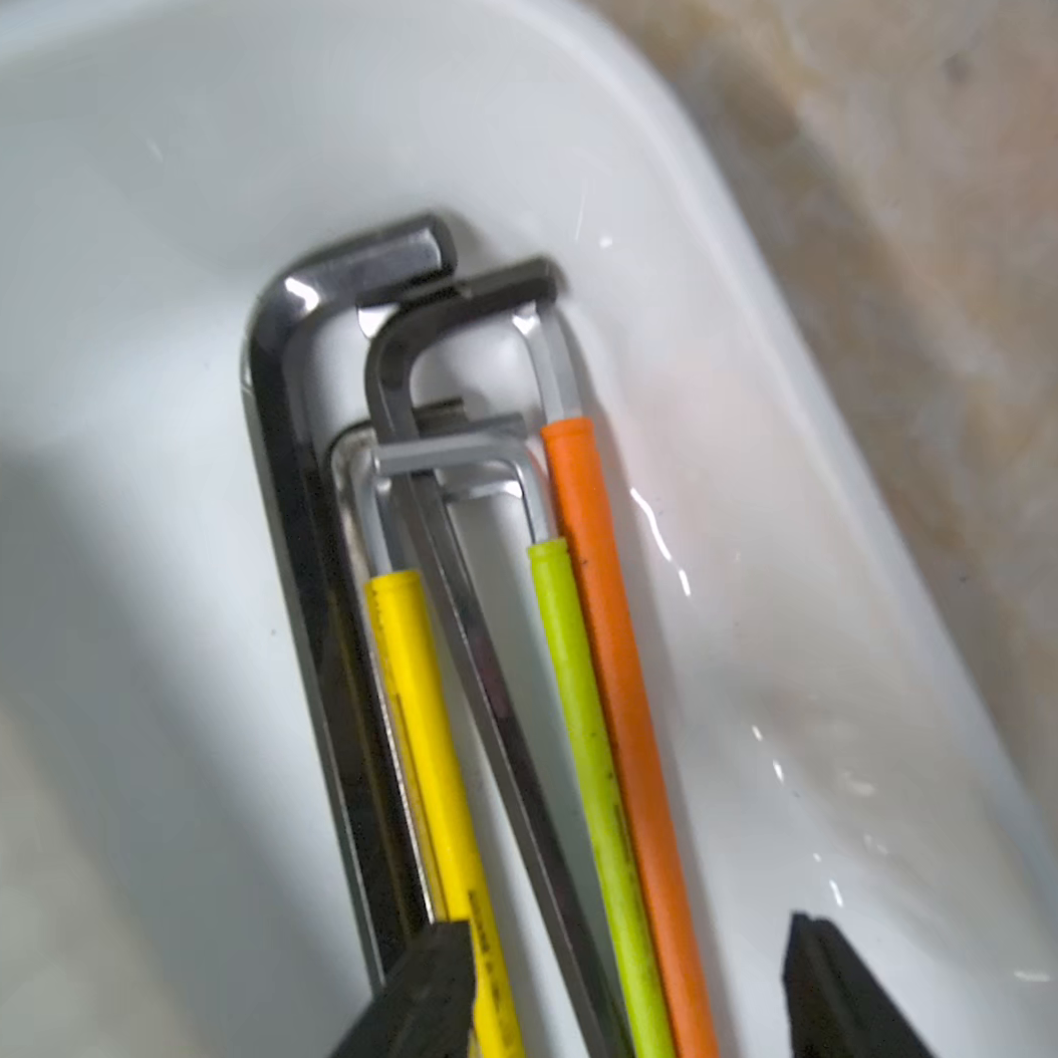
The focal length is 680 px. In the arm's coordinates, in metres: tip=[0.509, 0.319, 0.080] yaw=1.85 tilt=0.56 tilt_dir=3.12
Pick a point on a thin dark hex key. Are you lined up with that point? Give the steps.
Thin dark hex key: at (443, 309)
Where the gripper would land: (560, 852)
Error right in the picture ≈ -0.027 m
Error up in the picture ≈ 0.103 m
Picture right, in the arm's axes = (cos(yaw), sin(yaw)) = (cos(1.85), sin(1.85)) = (-0.276, 0.961)
Picture up, in the arm's axes = (-sin(yaw), cos(yaw)) = (-0.961, -0.276)
Move = error right × picture right + error up × picture up = -0.027 × (-0.276, 0.961) + 0.103 × (-0.961, -0.276) = (-0.092, -0.054) m
Target = tip + move = (0.509, 0.319) + (-0.092, -0.054) = (0.417, 0.265) m
Length of the move = √((-0.092)² + (-0.054)²) = 0.107 m
Lined up (within 0.02 m)? 0.107 ≥ 0.02, so no
